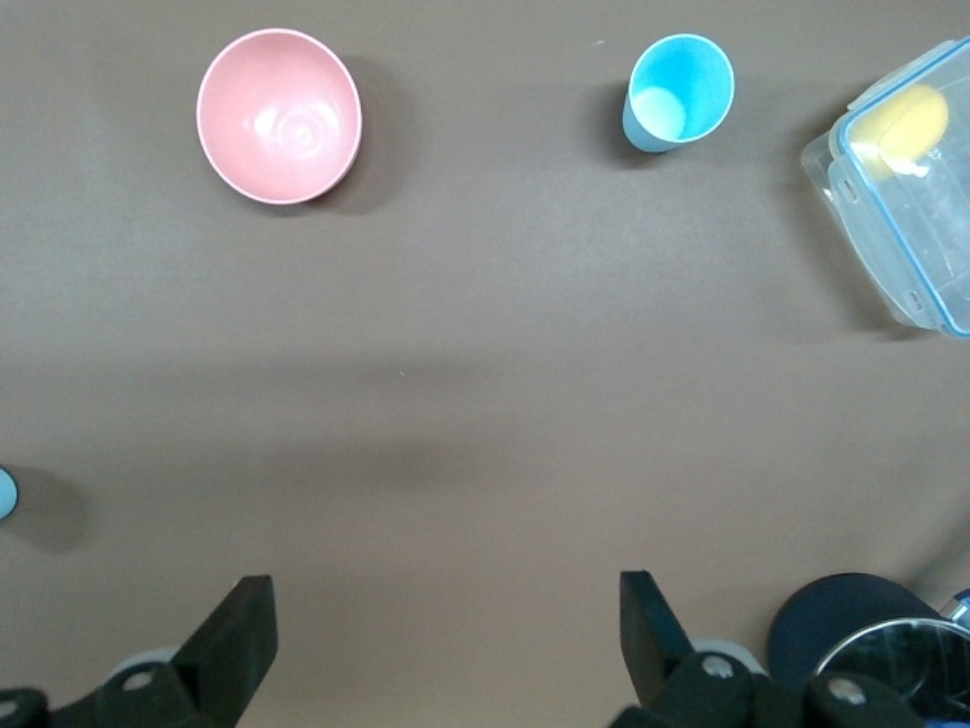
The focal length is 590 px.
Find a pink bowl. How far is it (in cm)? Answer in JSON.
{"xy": [278, 112], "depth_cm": 50.1}
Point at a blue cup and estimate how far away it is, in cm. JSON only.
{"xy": [682, 79], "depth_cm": 47.7}
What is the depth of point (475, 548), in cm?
56.6
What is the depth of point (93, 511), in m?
0.577
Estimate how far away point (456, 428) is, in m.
0.550
